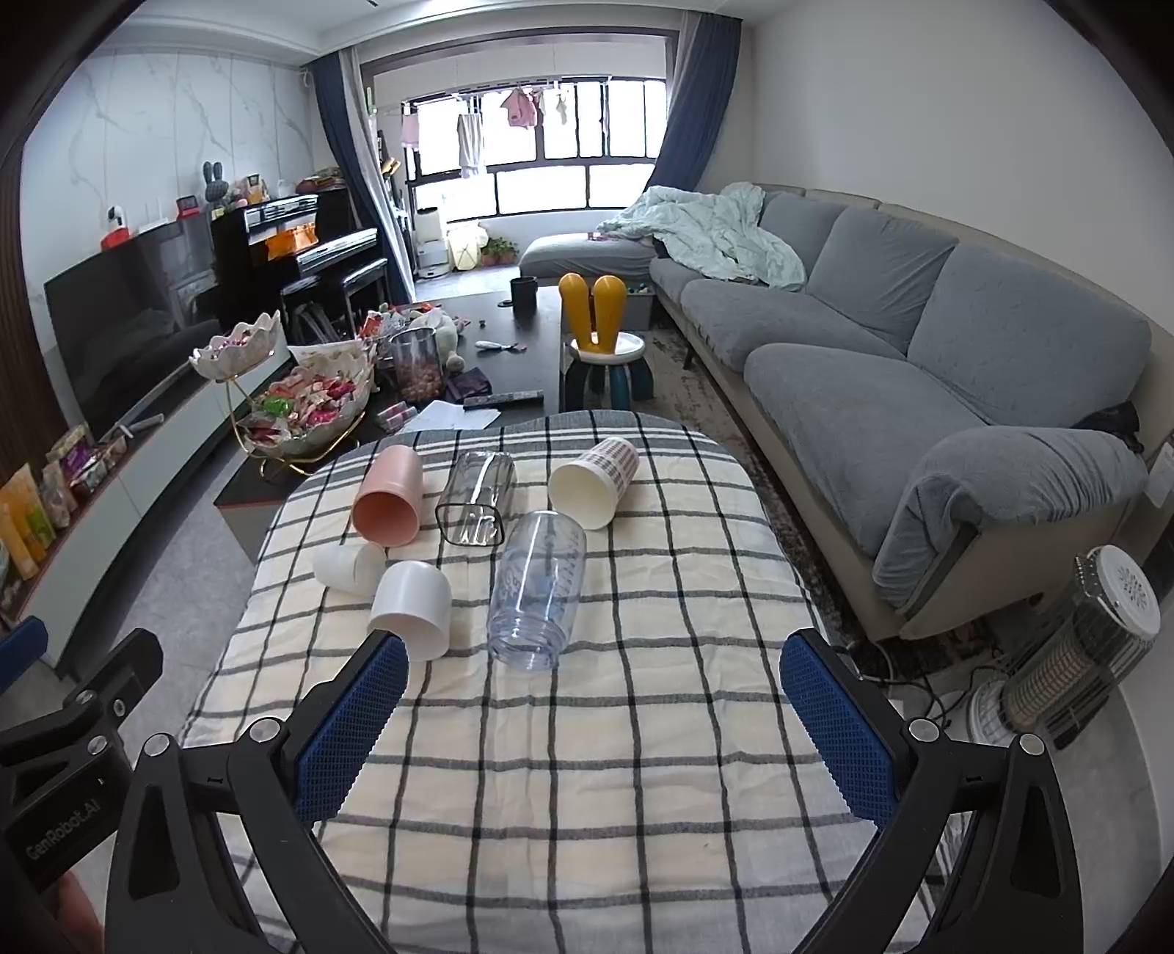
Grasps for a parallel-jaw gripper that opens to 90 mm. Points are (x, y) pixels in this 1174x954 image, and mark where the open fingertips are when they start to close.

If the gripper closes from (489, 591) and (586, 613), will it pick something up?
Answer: Yes

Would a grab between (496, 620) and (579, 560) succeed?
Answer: No

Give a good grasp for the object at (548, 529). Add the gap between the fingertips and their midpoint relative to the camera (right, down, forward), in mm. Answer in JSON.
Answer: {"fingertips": [[488, 583], [594, 594]], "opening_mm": 89, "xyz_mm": [-44, 68, 362]}

